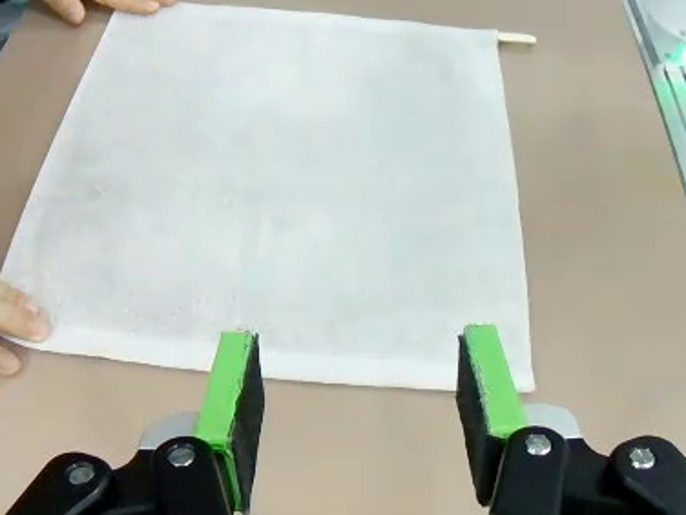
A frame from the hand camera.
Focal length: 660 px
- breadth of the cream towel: 0.358 m
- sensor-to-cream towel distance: 0.476 m
